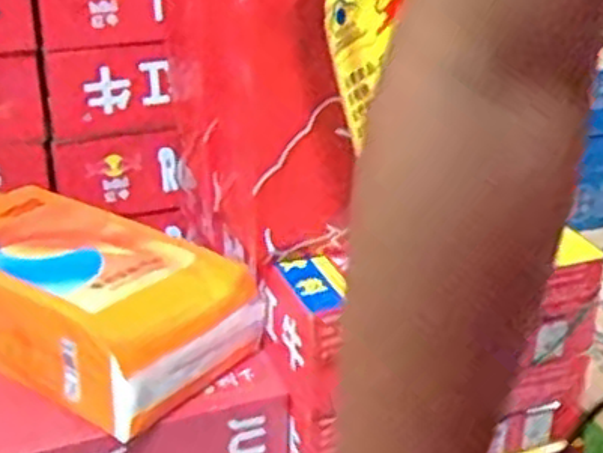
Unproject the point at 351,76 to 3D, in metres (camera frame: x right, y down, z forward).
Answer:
(0.037, -0.111, 0.658)

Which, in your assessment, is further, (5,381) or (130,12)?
(130,12)

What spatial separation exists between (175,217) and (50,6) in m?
0.287

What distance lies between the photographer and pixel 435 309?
0.319 metres

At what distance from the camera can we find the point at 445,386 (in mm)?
327

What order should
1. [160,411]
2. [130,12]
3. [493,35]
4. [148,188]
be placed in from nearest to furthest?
[493,35] → [160,411] → [130,12] → [148,188]

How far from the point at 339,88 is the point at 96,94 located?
39.8 centimetres

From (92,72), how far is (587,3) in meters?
0.746

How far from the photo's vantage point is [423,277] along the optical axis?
0.315 metres

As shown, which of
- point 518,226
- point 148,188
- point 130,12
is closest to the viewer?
point 518,226

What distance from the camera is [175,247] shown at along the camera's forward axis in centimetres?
75.7

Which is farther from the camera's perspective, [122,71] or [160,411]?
[122,71]

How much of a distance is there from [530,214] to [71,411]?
0.486 metres

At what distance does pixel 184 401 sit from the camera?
0.717m

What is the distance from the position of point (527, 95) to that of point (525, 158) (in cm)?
2.3

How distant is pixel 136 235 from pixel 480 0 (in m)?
0.553

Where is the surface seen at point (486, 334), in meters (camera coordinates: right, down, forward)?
(0.067, 0.039, 0.327)

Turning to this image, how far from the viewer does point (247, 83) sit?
696 mm

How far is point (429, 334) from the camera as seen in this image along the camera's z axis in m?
0.320

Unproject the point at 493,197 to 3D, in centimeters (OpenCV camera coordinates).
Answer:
(6.7, -1.0, 31.0)

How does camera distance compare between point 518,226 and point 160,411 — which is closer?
point 518,226

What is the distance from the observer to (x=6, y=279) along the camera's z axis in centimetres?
73.4

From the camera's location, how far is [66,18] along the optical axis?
920mm
